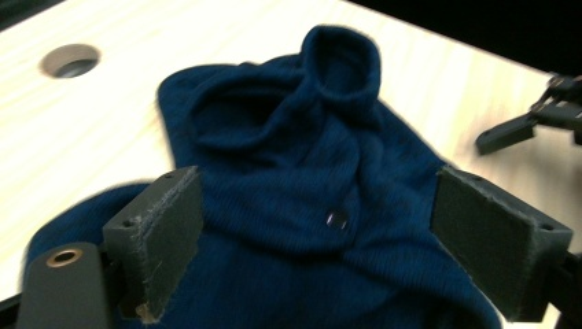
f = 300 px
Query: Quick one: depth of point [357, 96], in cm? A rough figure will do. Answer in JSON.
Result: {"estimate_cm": 17}
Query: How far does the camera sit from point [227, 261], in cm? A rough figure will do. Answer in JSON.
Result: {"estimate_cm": 15}
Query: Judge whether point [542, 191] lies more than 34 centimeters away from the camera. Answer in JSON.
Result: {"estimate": false}
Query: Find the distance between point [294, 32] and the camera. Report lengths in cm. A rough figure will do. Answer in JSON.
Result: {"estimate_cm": 32}
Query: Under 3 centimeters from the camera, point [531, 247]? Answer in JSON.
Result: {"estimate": false}
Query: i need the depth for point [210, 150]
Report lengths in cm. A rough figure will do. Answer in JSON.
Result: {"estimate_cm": 19}
